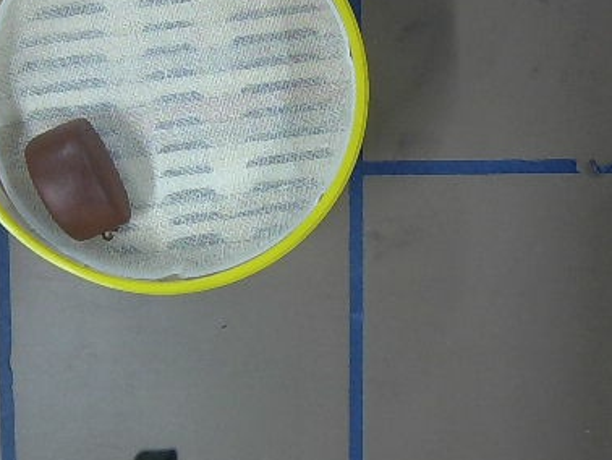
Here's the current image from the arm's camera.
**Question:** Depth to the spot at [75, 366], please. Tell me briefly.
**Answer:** Maybe 54.0 centimeters.

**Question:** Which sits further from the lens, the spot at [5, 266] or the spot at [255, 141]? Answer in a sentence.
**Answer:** The spot at [5, 266] sits farther back.

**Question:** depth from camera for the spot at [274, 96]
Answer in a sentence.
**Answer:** It's 42.3 centimeters away.

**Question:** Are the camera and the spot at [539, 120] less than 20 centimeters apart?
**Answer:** no

